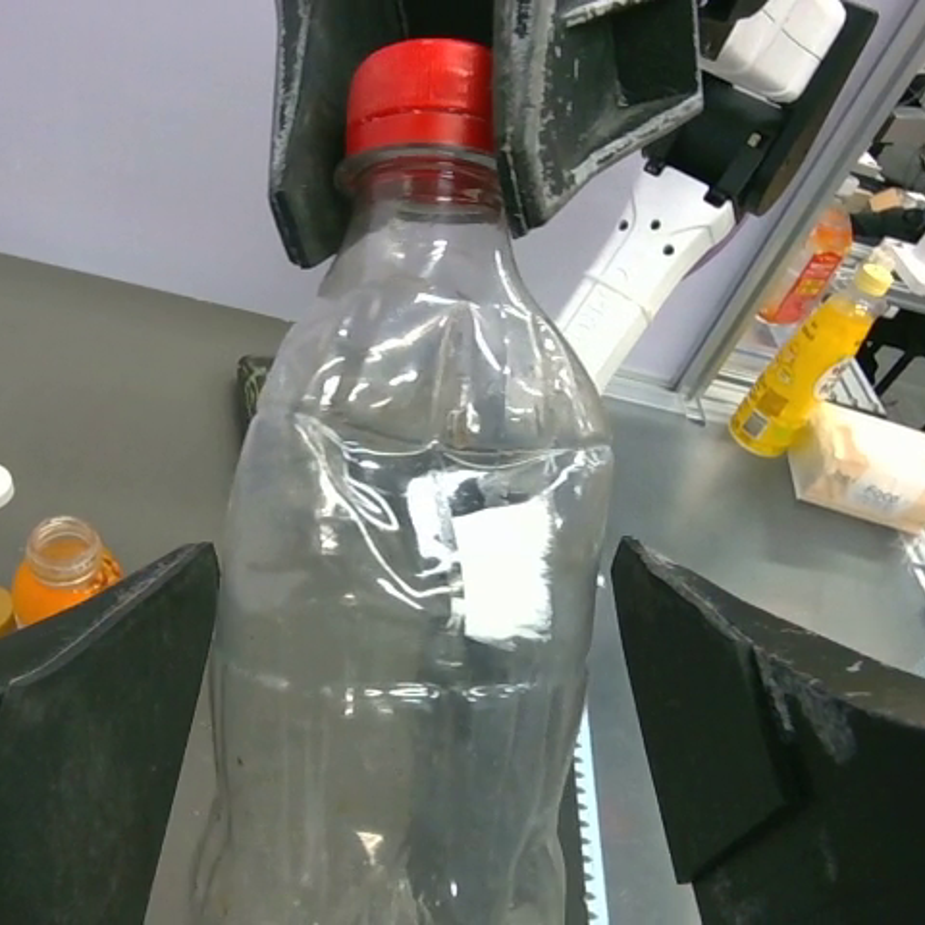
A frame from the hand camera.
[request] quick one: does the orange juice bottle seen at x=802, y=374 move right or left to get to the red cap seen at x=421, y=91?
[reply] Left.
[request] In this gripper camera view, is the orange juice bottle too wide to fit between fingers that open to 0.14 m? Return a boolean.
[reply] False
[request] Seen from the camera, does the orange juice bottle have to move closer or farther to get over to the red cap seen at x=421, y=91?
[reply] Closer.
